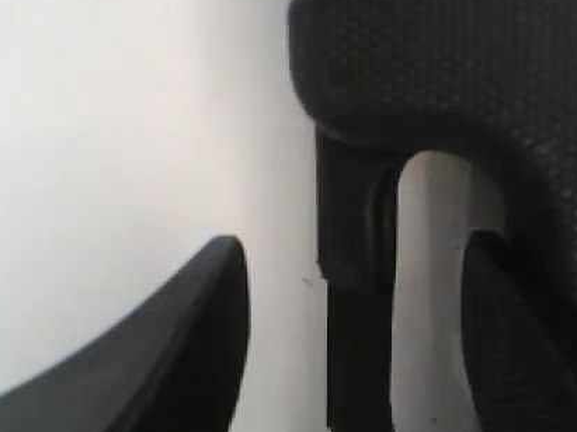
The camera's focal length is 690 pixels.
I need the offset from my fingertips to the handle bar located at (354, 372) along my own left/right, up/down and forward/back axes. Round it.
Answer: I can touch the handle bar located at (354, 372) with my fingertips by moving 0 in right, 1 in down and 1 in forward.
